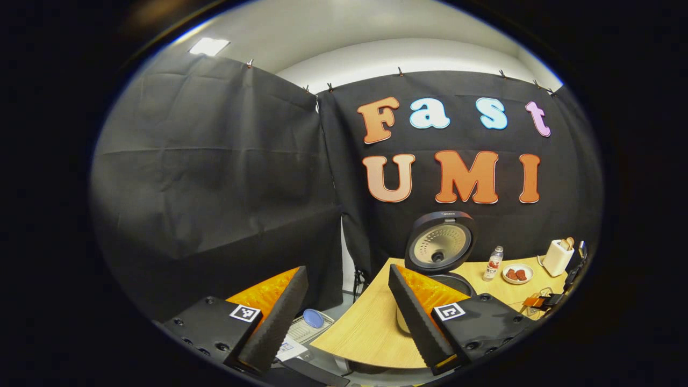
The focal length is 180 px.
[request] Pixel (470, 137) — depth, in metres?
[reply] ~0.688 metres
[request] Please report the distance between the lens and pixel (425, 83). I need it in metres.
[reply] ~0.753 metres
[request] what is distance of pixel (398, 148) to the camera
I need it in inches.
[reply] ~36.1 inches
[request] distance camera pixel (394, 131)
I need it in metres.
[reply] ~0.914 metres
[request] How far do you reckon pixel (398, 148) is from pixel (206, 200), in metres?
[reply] ~0.971 metres
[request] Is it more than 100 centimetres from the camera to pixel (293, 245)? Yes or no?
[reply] no
